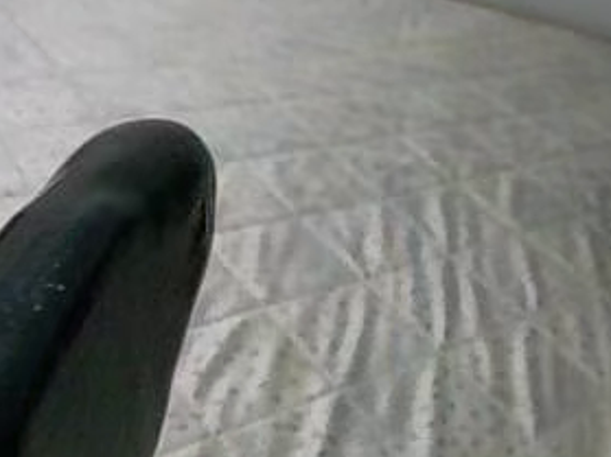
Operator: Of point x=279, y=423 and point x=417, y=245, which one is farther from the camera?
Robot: Point x=417, y=245.
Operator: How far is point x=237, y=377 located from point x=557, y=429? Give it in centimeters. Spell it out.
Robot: Twenty-three centimetres.
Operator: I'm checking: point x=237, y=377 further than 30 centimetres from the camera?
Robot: Yes.
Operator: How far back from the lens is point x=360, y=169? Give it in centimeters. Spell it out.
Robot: Eighty-nine centimetres.
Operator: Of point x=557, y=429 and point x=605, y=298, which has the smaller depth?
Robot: Point x=557, y=429.
